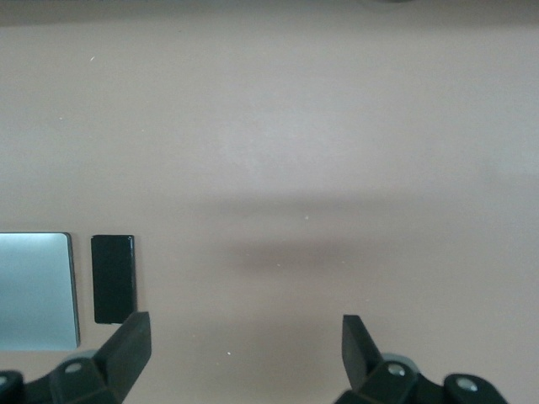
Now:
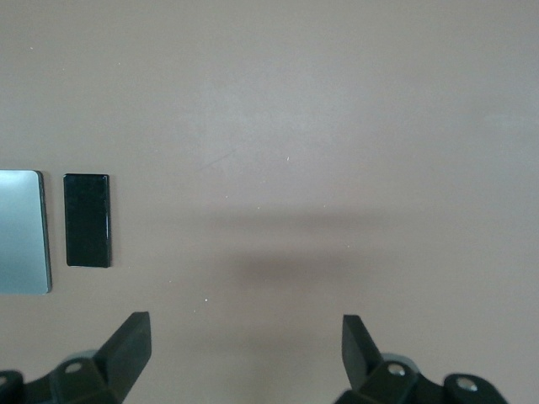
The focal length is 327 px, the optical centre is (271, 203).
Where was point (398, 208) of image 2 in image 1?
[416, 263]
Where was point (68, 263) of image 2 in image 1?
[96, 321]
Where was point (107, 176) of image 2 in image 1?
[132, 236]
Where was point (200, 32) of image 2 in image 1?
[220, 99]
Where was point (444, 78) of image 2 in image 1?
[459, 137]
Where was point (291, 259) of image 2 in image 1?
[312, 314]
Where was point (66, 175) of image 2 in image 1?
[94, 236]
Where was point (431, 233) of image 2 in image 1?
[449, 287]
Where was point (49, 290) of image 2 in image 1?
[77, 346]
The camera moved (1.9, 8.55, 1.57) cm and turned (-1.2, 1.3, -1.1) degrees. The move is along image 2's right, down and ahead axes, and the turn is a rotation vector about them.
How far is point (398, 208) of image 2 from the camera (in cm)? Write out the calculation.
Same point in image 1: (416, 263)
Lens distortion: small
Without the rotation = (416, 263) rotated by (1.2, -1.3, 1.1) degrees = (406, 258)
Disparity in y = 258 - 208 = 50 px
Pixels from centre = 258 - 203 = 55 px
Depth = (focal length × move down - pixels from centre × move ahead) / disparity = (327 × 8.55 - 55 × 1.57) / 50 = (2795.85 - 86.35) / 50 = 2709.5 / 50 = 54.2 cm
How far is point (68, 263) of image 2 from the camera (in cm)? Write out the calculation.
Same point in image 1: (96, 321)
Lens distortion: small
Without the rotation = (96, 321) rotated by (1.2, -1.3, 1.1) degrees = (85, 311)
Disparity in y = 311 - 263 = 48 px
Pixels from centre = 311 - 203 = 108 px
Depth = (focal length × move down - pixels from centre × move ahead) / disparity = (327 × 8.55 - 108 × 1.57) / 48 = (2795.85 - 169.56) / 48 = 2626.29 / 48 = 54.7 cm
